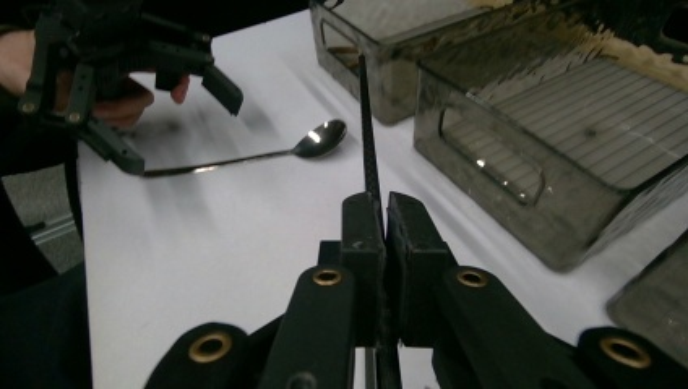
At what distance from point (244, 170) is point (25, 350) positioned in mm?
209

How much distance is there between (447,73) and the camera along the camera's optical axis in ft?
0.878

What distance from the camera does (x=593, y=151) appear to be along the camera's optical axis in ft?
0.905

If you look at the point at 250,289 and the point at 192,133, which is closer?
the point at 250,289

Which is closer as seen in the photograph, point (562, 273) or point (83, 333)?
point (562, 273)

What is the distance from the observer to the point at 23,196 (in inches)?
49.25

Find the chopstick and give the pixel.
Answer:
(367, 122)

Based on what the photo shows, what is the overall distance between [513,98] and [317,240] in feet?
0.764

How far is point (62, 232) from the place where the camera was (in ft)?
3.680

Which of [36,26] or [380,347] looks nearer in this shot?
[380,347]

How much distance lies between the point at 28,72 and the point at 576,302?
388 millimetres

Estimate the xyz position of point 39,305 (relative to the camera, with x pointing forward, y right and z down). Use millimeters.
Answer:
(289, -251, 92)

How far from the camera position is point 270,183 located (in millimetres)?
286

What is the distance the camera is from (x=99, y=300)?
23.1 cm

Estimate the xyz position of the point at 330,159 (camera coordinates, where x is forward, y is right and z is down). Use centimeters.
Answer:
(29.9, -1.1, -3.0)

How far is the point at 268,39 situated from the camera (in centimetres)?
46.5

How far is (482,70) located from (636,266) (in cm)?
17.5

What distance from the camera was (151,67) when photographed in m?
0.276
